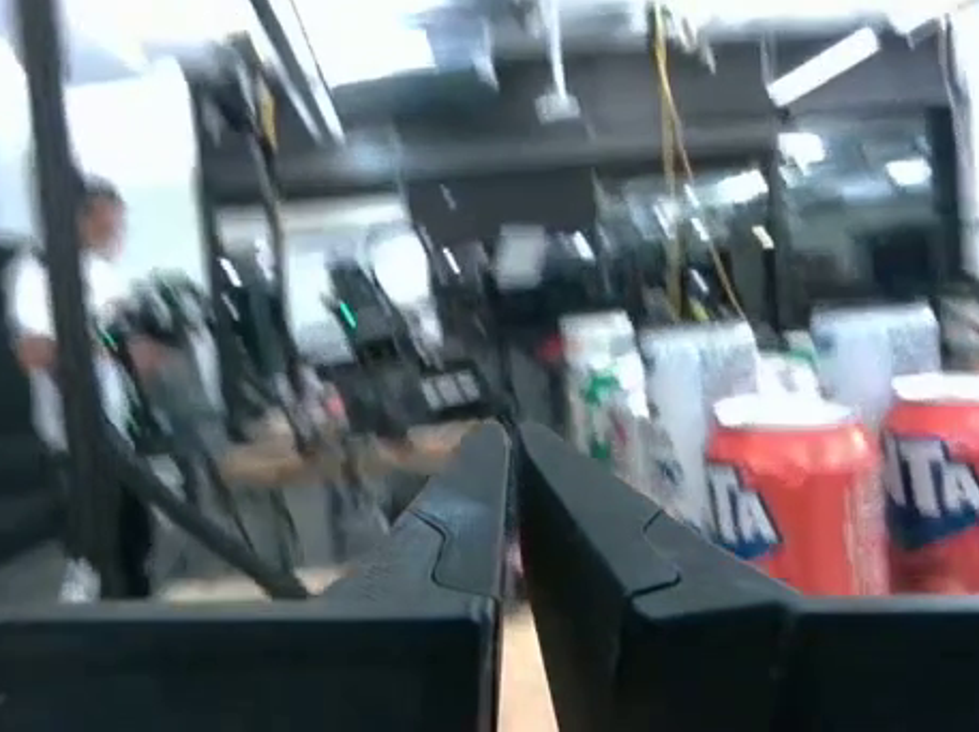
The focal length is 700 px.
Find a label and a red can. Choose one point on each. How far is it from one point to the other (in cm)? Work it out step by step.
Label: at (939, 504), depth ≈ 28.8 cm
Red can: at (795, 504), depth ≈ 27.5 cm
Offset in the image plane ≈ 6.7 cm
Depth offset = 28.8 − 27.5 = 1.3 cm
Total distance = √(offset in the image plane² + depth offset²) = √(6.7² + 1.3²) = 6.8 cm
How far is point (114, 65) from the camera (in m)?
3.58
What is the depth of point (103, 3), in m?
3.45
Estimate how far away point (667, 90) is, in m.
4.08
